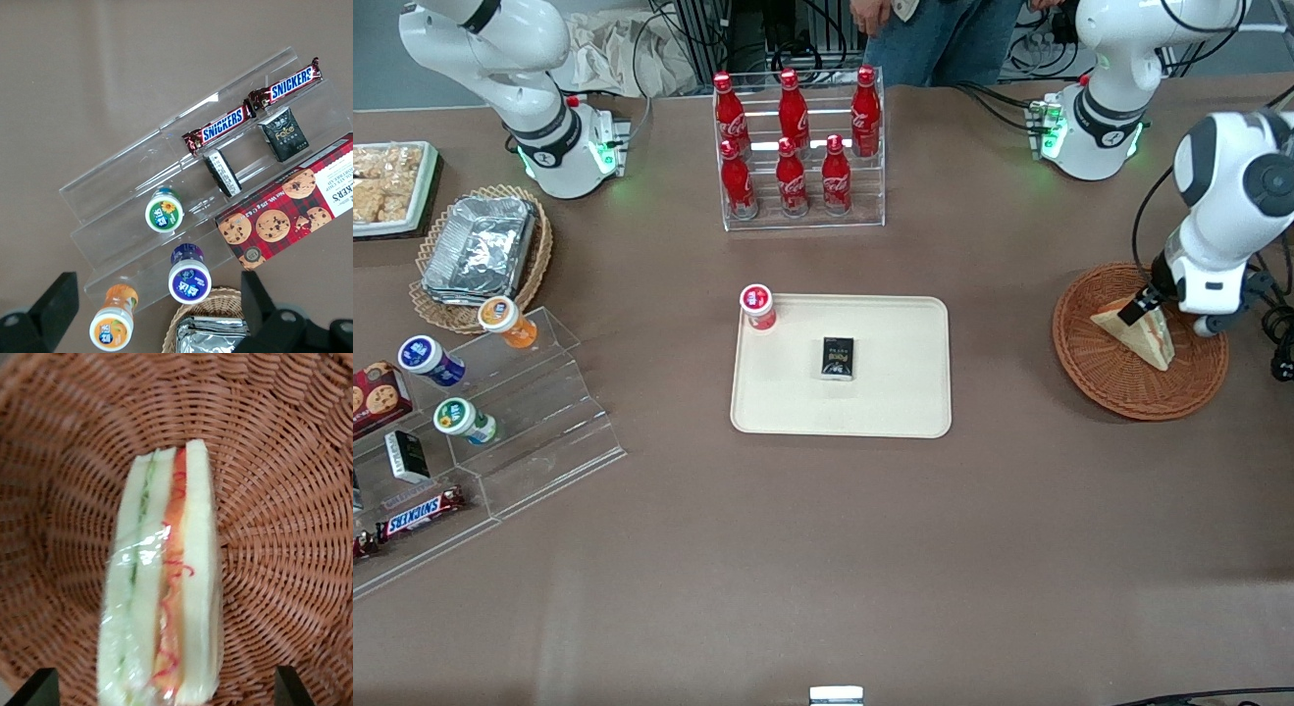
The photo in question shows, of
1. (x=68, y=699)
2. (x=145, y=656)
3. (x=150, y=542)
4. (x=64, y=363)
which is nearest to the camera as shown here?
(x=145, y=656)

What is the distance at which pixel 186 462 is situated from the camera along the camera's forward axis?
0.707 feet

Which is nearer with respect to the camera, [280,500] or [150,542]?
[150,542]

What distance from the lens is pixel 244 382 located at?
9.20 inches

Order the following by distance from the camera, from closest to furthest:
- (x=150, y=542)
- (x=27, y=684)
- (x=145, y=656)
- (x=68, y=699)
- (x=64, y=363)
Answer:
(x=27, y=684)
(x=145, y=656)
(x=150, y=542)
(x=64, y=363)
(x=68, y=699)

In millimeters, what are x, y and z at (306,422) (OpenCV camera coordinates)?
(82, -68, 230)

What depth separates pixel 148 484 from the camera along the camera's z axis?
0.710ft

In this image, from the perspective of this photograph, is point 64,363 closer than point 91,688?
Yes

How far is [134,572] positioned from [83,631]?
118mm

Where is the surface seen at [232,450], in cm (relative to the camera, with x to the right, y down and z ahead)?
(3.6, -5.1, 23.9)

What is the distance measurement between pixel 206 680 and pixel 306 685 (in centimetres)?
12.3

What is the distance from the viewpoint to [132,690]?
154mm

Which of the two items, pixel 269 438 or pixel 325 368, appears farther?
pixel 269 438

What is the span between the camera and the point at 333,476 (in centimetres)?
23.0

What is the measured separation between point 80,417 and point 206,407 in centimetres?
8.1

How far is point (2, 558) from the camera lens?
25.2 cm

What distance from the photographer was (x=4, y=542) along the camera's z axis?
25.3 centimetres

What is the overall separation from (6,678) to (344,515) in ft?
0.790

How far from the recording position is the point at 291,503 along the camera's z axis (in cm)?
23.6

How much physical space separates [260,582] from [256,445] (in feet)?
0.297

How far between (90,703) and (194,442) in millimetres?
188

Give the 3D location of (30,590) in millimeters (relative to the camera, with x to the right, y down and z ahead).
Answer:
(-100, 42, 263)

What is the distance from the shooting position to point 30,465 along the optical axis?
25.2cm
